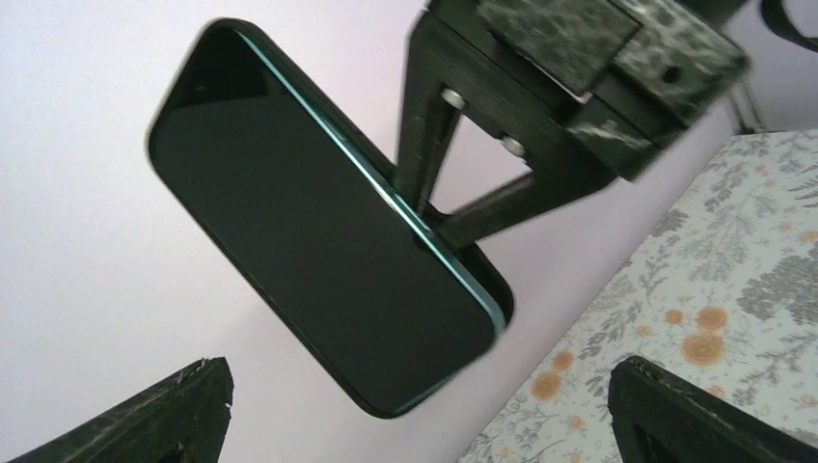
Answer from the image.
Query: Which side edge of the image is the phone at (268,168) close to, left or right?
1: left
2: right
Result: 1: left
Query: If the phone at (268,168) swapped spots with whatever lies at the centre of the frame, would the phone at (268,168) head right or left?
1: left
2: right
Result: 2: right
